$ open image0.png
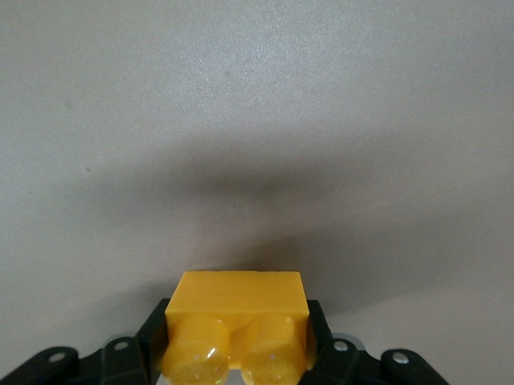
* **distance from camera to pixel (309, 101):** 14.6 cm
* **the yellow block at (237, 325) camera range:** 13.2 cm
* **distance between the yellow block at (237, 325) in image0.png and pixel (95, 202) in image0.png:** 9.3 cm
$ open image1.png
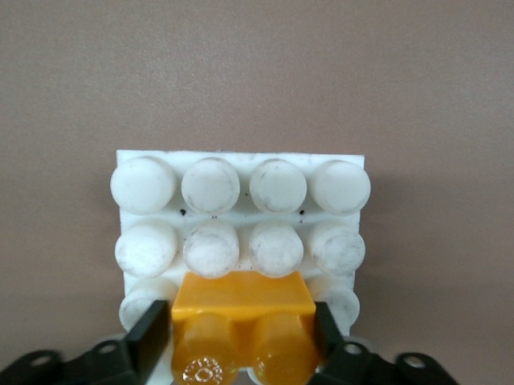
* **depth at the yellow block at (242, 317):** 13.4 cm
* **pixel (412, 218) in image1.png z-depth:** 17.6 cm
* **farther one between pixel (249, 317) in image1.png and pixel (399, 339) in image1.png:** pixel (399, 339) in image1.png
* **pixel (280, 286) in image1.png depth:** 15.1 cm
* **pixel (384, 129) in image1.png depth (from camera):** 16.5 cm
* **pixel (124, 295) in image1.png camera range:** 17.1 cm
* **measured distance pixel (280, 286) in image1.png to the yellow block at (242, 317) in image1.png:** 2.6 cm
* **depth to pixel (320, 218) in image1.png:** 16.4 cm
